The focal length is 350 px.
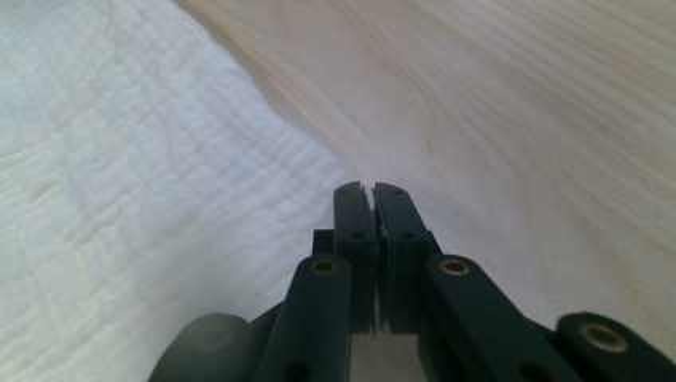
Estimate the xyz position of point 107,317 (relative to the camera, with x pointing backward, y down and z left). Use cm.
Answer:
(-11.7, 4.3, 7.8)

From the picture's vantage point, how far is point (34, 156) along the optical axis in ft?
0.51

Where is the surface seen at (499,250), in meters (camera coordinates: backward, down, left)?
(-0.104, 0.018, -0.049)

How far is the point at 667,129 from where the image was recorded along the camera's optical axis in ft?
0.36

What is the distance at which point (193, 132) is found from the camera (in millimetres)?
141

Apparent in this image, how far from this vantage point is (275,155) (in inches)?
5.16

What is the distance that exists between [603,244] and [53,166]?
8.26 inches

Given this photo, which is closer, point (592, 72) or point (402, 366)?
point (402, 366)

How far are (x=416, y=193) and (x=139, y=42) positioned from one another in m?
0.16

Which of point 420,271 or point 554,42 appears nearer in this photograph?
point 420,271

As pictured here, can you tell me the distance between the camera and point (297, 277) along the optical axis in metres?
0.07

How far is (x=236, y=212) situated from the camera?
124 mm

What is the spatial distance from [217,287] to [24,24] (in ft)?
0.69

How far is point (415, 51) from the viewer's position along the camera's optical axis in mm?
141

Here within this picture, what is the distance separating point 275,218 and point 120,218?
63mm

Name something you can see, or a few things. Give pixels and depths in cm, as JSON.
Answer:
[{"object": "cloth", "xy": [120, 198], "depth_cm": 13.6}]

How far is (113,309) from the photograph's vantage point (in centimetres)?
11.8

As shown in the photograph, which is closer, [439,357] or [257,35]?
[439,357]
